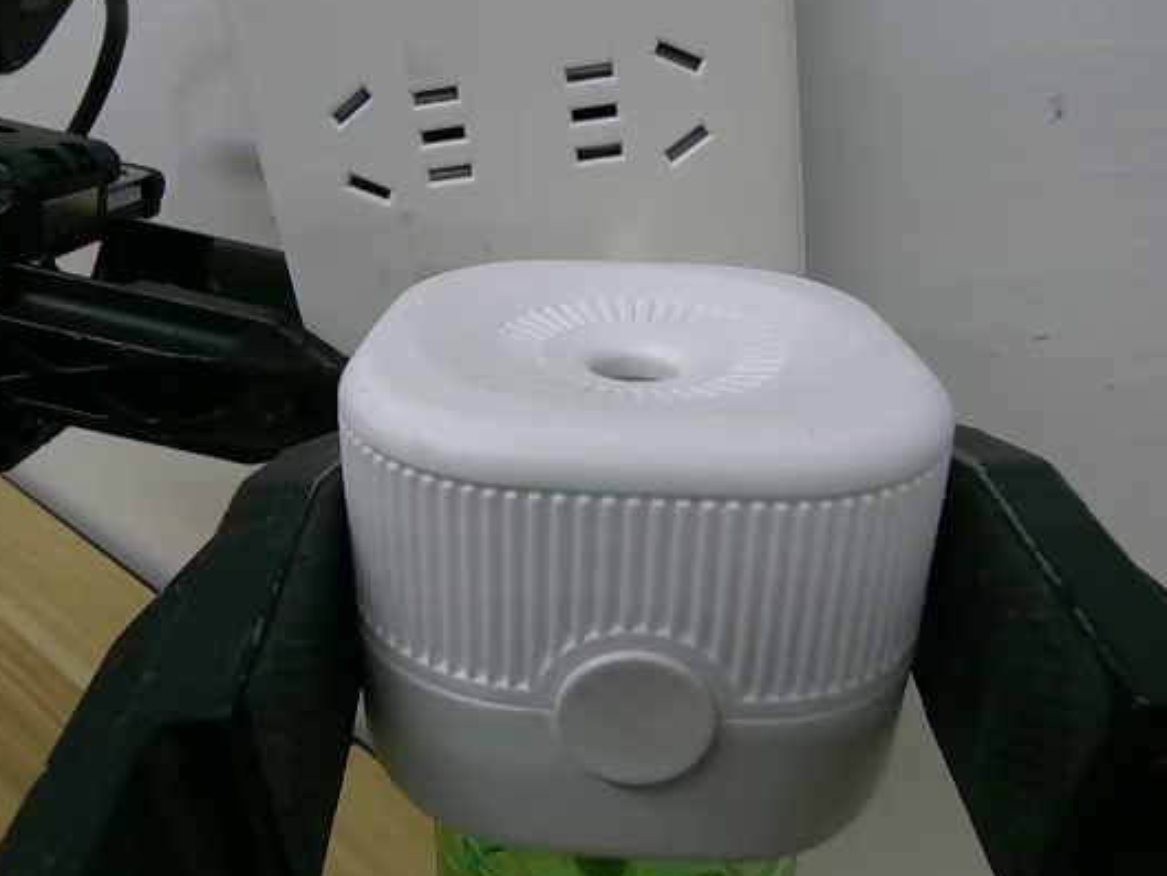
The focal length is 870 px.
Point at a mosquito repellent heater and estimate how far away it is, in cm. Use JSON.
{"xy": [643, 535], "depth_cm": 6.6}
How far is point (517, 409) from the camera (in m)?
0.069
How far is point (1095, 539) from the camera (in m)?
0.068
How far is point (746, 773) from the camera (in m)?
0.072
